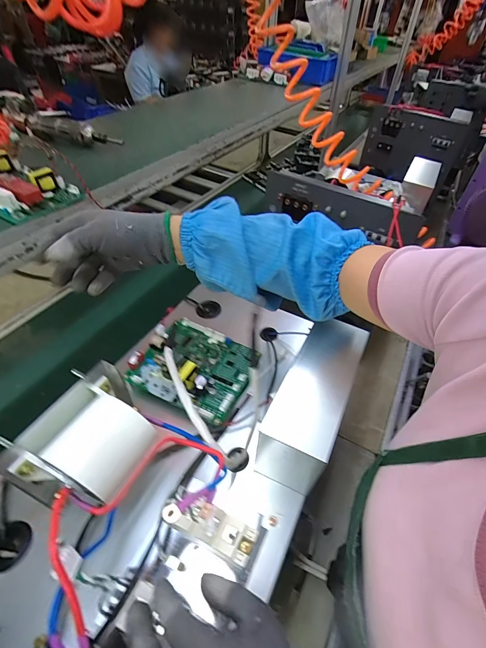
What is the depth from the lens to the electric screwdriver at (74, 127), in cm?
68.9
